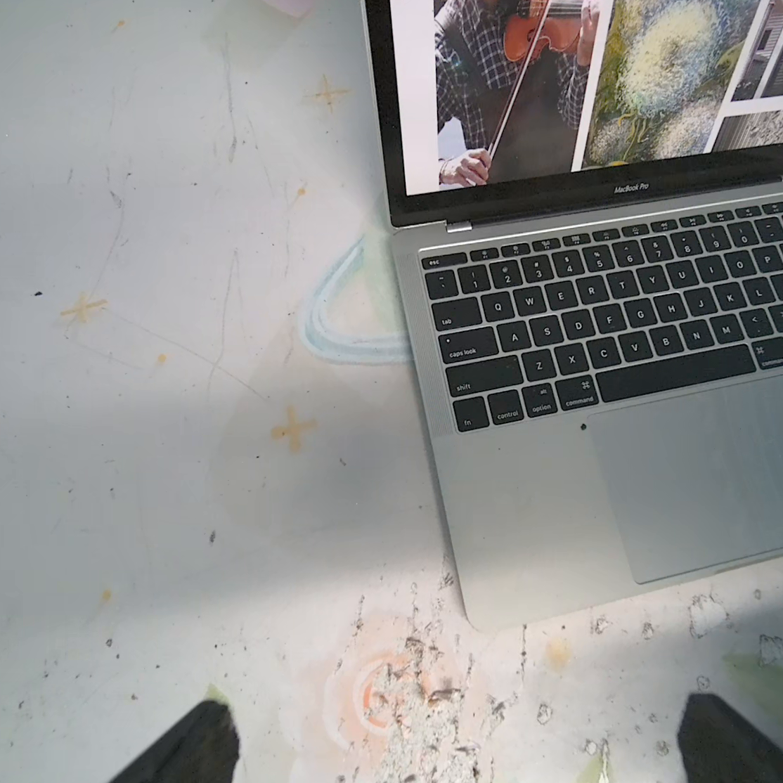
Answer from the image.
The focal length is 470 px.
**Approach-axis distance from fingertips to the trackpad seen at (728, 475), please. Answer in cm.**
15.6

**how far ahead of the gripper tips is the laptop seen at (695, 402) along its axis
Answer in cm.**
18.1

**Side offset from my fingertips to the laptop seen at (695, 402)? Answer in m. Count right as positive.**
0.132

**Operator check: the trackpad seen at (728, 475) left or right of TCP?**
right

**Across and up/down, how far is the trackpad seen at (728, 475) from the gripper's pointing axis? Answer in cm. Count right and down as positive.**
[14.5, 4.5]

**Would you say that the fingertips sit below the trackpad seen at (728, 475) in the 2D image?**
yes

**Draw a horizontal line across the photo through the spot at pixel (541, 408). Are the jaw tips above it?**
no

